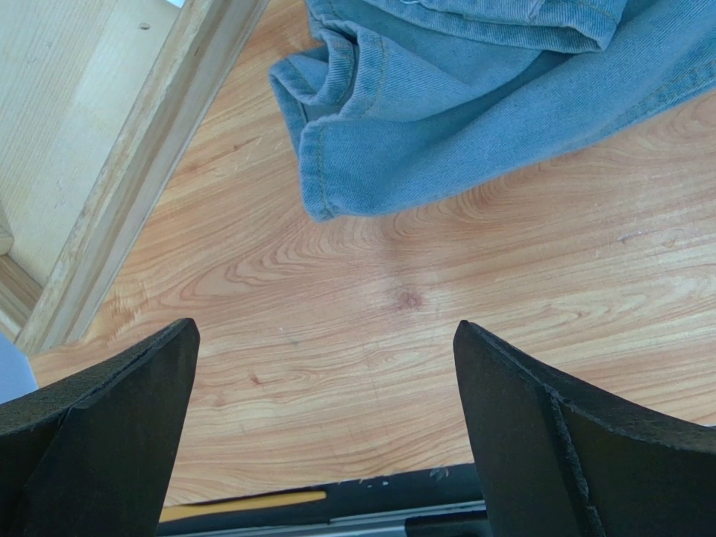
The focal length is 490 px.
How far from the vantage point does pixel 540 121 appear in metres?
0.257

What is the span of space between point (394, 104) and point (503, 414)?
17.8 centimetres

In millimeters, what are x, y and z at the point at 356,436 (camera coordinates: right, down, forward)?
(-2, 120, 344)

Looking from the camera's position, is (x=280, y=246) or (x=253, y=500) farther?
(x=253, y=500)

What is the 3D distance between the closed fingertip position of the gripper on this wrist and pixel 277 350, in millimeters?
211

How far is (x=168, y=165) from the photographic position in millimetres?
338

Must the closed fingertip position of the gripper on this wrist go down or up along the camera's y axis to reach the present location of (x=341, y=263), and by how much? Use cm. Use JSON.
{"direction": "up", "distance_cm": 2.4}

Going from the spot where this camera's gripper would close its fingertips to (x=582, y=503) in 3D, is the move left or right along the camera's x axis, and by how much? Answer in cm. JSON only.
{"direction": "right", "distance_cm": 4.5}

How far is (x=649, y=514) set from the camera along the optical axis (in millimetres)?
62

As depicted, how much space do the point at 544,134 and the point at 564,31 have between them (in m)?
0.049

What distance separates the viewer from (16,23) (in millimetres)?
361

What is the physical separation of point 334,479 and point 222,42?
0.311 m

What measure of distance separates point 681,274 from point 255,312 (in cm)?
26.6

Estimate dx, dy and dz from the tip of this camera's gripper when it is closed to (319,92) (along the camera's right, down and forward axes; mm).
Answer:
(-10, -111, 101)

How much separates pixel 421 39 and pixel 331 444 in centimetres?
27.3

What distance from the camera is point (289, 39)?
12.38 inches

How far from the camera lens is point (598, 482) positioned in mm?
72

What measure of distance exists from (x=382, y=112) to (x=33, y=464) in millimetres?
222

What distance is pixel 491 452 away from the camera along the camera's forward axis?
4.55 inches

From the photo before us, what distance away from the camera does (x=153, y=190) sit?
34.3 cm

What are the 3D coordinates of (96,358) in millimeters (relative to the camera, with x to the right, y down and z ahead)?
(-222, 76, 395)

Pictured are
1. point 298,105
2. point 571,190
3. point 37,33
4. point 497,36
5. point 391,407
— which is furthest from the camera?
point 37,33

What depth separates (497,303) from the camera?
30.6cm

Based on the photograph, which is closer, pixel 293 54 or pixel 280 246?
pixel 293 54

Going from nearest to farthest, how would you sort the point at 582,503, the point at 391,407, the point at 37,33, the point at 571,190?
1. the point at 582,503
2. the point at 571,190
3. the point at 391,407
4. the point at 37,33

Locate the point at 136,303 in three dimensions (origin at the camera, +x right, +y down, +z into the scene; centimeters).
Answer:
(-17.8, 2.8, 37.6)

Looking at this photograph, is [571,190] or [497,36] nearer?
[497,36]
